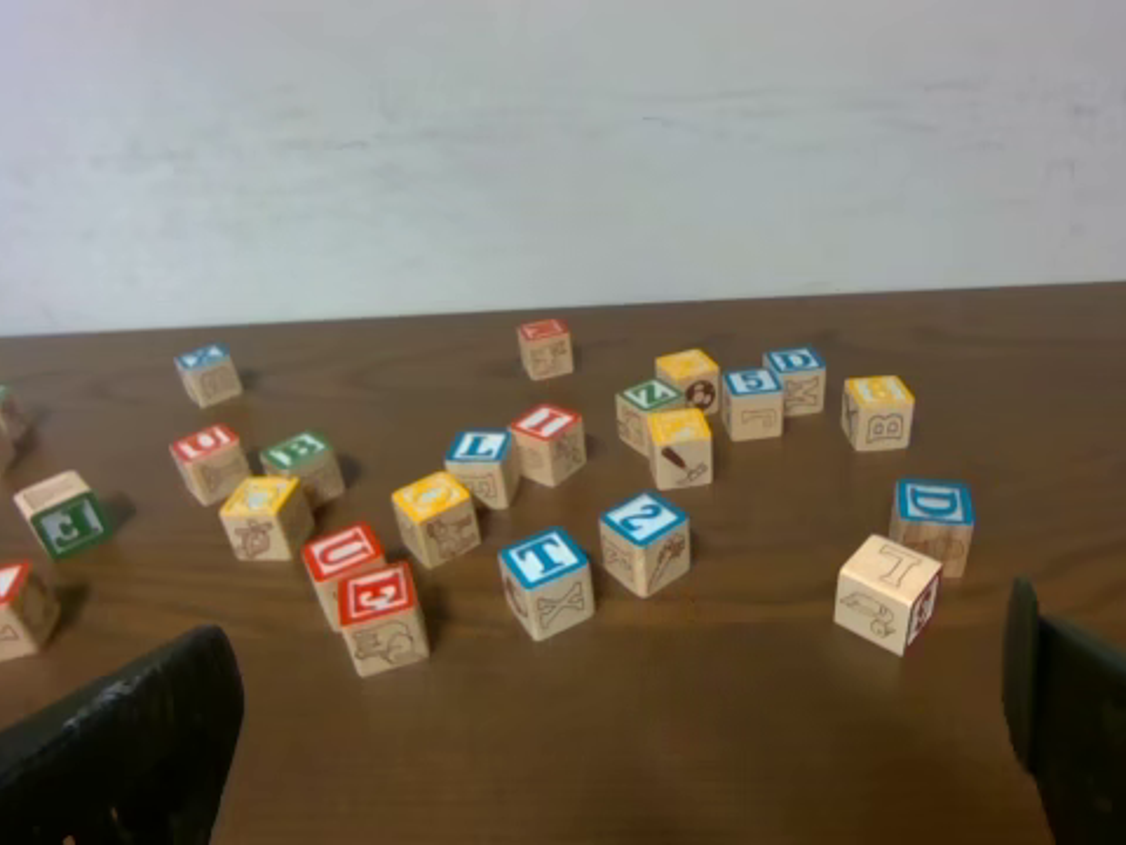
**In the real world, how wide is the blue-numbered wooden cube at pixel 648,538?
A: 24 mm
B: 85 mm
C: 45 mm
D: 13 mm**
C: 45 mm

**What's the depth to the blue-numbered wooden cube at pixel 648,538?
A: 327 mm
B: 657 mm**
A: 327 mm

